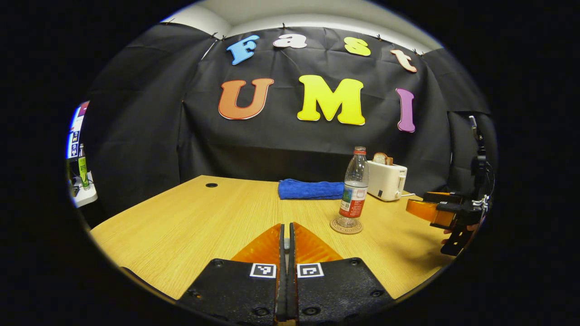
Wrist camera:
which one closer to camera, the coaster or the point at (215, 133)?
coaster

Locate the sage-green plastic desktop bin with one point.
sage-green plastic desktop bin not visible

